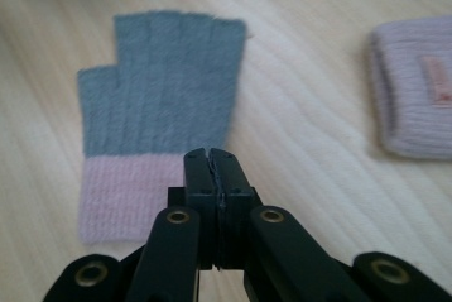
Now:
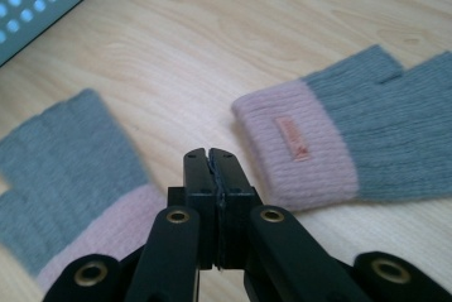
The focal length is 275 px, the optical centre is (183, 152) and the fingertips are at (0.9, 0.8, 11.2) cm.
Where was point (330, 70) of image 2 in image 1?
out of view
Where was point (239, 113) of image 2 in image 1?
[380, 41]
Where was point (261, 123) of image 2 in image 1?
[405, 57]
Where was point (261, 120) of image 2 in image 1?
[406, 54]
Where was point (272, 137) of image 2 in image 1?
[413, 75]
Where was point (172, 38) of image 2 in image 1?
out of view
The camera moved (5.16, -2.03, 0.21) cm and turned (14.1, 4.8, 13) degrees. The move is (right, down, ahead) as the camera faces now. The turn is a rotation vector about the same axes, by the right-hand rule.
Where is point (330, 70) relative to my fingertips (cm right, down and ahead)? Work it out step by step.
Match in image 1: out of view, so can't triangulate
Depth by eye ≈ 19.3 cm
Right of the camera = (x − centre x) × depth ÷ focal length = (330 − 183) × 19.3 ÷ 275 = 10.3 cm
Down from the camera = (y − centre y) × depth ÷ focal length = (70 − 152) × 19.3 ÷ 275 = -5.8 cm
Offset = (right, down, depth) − fingertips = (10.3, -5.8, 19.3) − (0.9, 0.8, 11.2) = (9.4, -6.6, 8.1) cm
Is that point where the fingertips would close? no
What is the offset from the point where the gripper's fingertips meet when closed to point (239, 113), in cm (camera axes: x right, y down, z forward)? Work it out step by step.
Match in image 1: (380, 41)
Lens distortion: small
With the camera's turn undone = (380, 41) rotated by (-14.1, -4.8, -13) degrees = (315, 84)
Parallax in x = 315 − 239 = 76 px
Pixels from centre = 315 − 183 = 132 px
Depth = (focal length × move right − pixels from centre × move ahead) ÷ parallax = (275 × 5.16 − 132 × 0.21) ÷ 76 = (1419 − 27.72) ÷ 76 = 1391.28 ÷ 76 = 18.3 cm
Right of the camera = (x − centre x) × depth ÷ focal length = (239 − 183) × 18.3 ÷ 275 = 3.7 cm
Down from the camera = (y − centre y) × depth ÷ focal length = (113 − 152) × 18.3 ÷ 275 = -2.6 cm
Offset = (right, down, depth) − fingertips = (3.7, -2.6, 18.3) − (0.9, 0.8, 11.2) = (2.8, -3.4, 7.1) cm
Is that point where the fingertips would close? no
